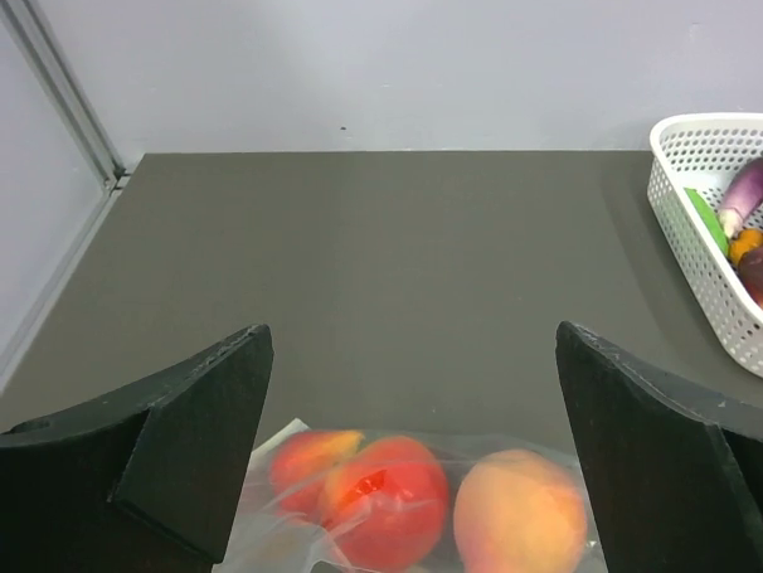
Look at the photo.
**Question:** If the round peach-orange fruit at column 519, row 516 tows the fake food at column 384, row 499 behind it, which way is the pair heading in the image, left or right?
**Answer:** Right

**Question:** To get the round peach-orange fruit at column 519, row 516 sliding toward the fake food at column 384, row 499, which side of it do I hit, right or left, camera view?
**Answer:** Right

